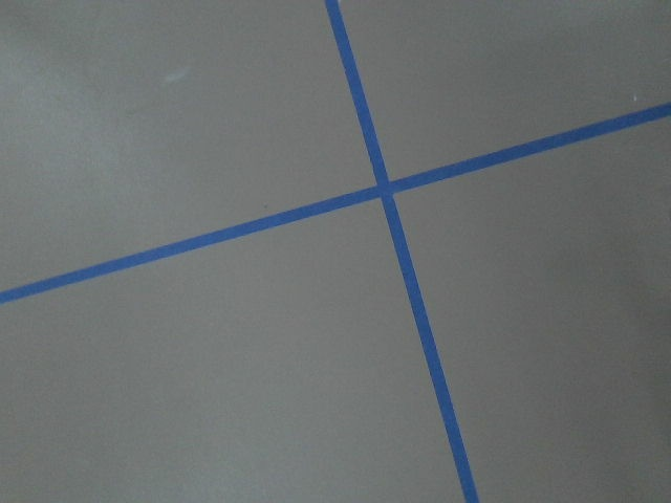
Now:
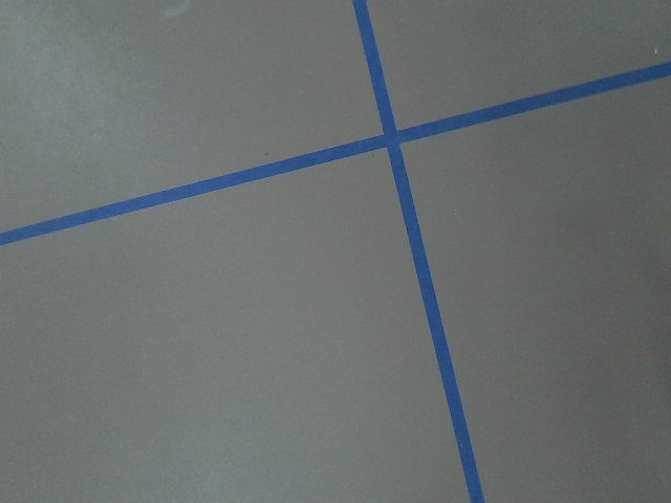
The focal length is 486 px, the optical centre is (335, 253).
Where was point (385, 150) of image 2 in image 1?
[379, 200]
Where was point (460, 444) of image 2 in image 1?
[464, 485]
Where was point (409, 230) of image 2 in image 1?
[405, 276]
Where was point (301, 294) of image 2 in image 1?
[303, 342]
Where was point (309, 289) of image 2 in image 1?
[311, 336]
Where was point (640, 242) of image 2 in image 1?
[629, 282]
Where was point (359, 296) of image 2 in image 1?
[359, 341]
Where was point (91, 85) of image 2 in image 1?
[98, 146]
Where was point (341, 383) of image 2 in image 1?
[345, 427]
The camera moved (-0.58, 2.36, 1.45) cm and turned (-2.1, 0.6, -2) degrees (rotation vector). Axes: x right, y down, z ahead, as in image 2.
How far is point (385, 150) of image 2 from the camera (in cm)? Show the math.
In image 1: (379, 200)
Lens distortion: small
Corrected for the turn = (379, 200) rotated by (2.1, -0.6, 2) degrees = (376, 183)
Shift in y = 183 - 150 = 33 px
Pixels from centre = 183 - 253 = -70 px
Depth = (focal length * move down - pixels from centre * move ahead) / shift = (486 * 2.36 - (-70) * 1.45) / 33 = (1146.96 - (-101.5)) / 33 = 1248.46 / 33 = 37.8 cm
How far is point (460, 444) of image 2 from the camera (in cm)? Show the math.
In image 1: (464, 485)
Lens distortion: small
Corrected for the turn = (464, 485) rotated by (2.1, -0.6, 2) degrees = (449, 467)
Shift in y = 467 - 444 = 23 px
Pixels from centre = 467 - 253 = 214 px
Depth = (focal length * move down - pixels from centre * move ahead) / shift = (486 * 2.36 - 214 * 1.45) / 23 = (1146.96 - 310.3) / 23 = 836.66 / 23 = 36.4 cm
